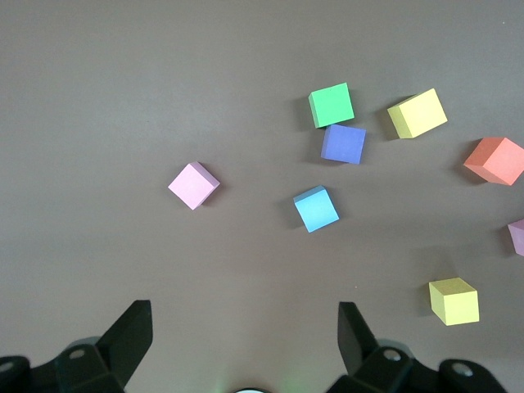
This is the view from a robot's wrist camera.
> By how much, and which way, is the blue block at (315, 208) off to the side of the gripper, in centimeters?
10.0 cm to the right.
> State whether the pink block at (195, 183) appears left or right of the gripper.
Left.
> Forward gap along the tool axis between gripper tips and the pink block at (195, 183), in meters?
0.416 m.
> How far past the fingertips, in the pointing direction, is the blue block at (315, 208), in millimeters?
403 mm.
